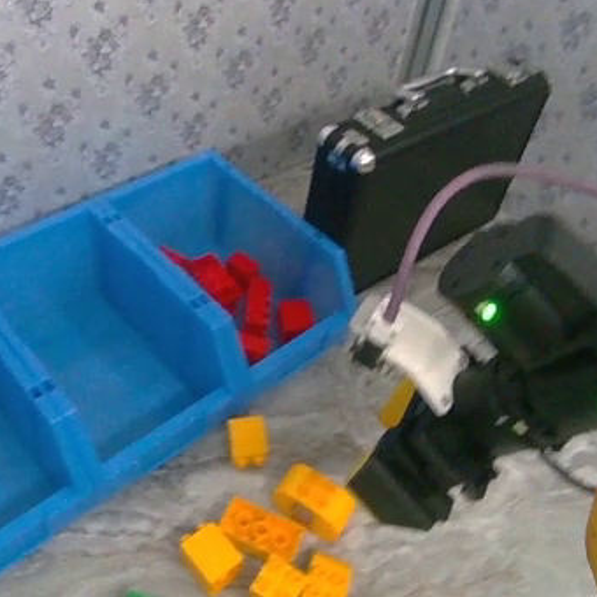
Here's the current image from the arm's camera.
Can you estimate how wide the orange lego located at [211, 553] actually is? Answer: 3.5 centimeters
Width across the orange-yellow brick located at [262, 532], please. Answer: 3.4 centimeters
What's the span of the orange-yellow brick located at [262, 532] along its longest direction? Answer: 6.4 centimeters
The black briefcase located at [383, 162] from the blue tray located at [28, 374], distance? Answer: 35.2 centimeters
